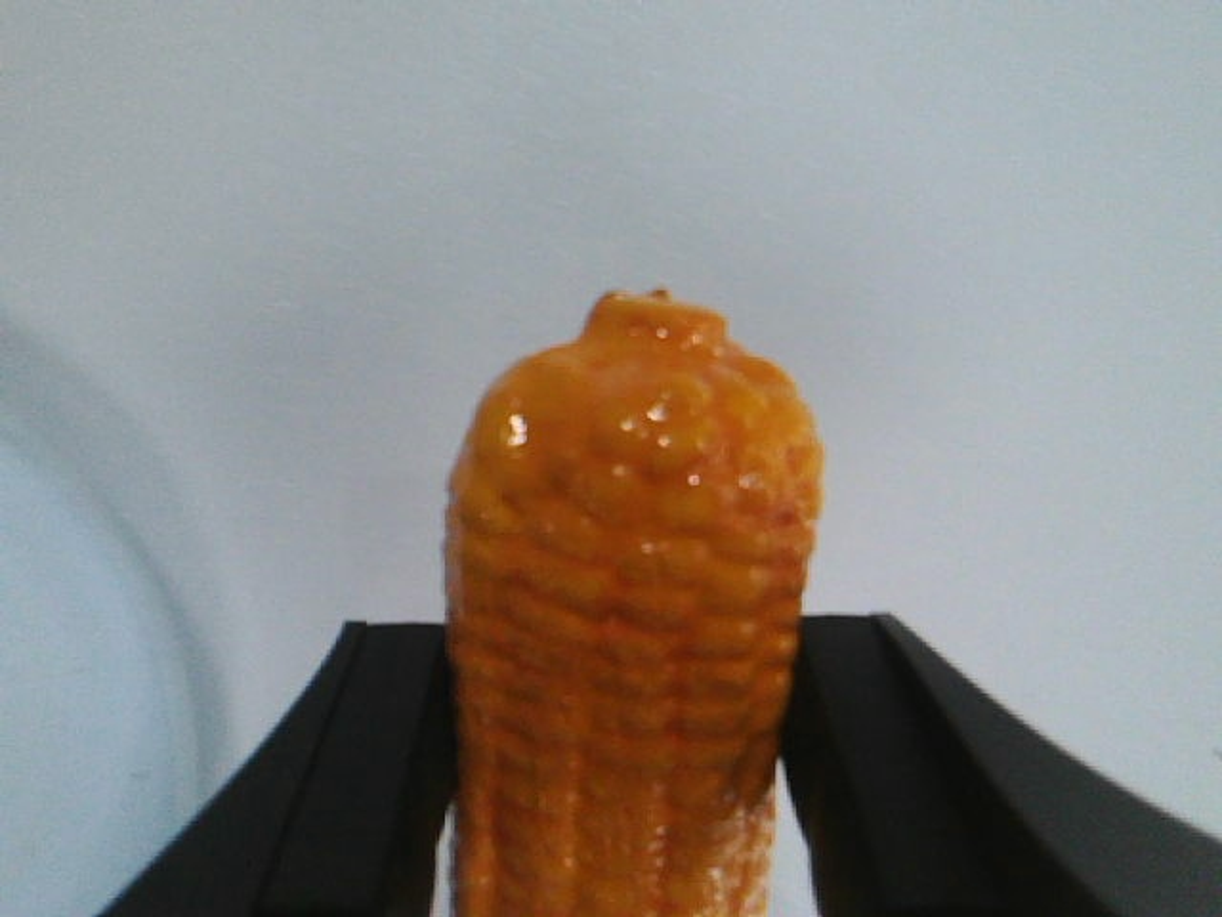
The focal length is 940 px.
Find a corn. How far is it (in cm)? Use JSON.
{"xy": [634, 482], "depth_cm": 9.4}
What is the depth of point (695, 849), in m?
0.103
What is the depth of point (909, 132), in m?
0.210
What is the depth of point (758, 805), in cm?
10.7
